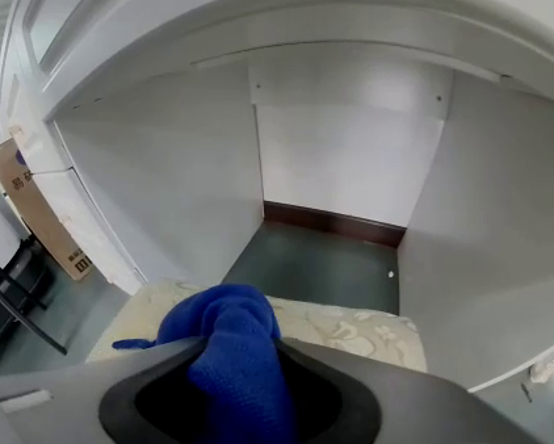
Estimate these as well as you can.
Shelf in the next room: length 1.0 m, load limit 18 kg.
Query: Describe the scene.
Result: A gripper holds a bunched blue cloth in front of the open space under a white piece of furniture, like a desk. A cream patterned cushioned surface sits below the cloth, and the floor is dark greenish-grey. A cardboard box stands off to the left.
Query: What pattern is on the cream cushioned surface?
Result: It has a swirling floral or leafy pattern.
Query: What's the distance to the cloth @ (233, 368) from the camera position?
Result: Depth: 2.6 in.
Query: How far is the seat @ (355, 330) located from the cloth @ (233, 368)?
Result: Approximately 3.4 in.
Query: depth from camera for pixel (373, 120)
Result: Maybe 21.1 in.
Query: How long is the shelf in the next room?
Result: 1.0 m
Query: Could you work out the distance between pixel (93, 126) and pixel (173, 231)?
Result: Around 10.3 in.
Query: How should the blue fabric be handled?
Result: Grip it firmly by a thick fold and lift it clear so that loose ends don't snag.
